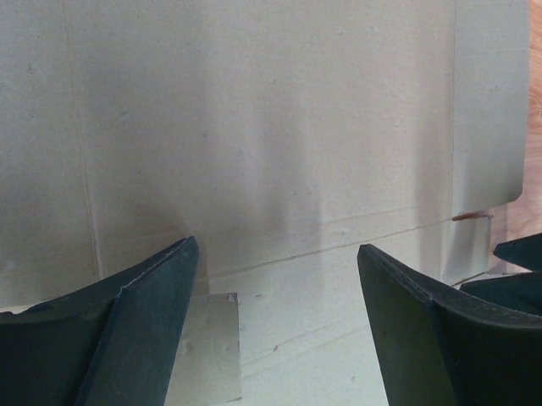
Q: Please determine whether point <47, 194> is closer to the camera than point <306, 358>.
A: yep
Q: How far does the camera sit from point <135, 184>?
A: 0.137m
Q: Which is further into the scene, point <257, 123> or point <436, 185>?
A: point <436, 185>
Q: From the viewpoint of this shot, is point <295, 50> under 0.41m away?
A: yep
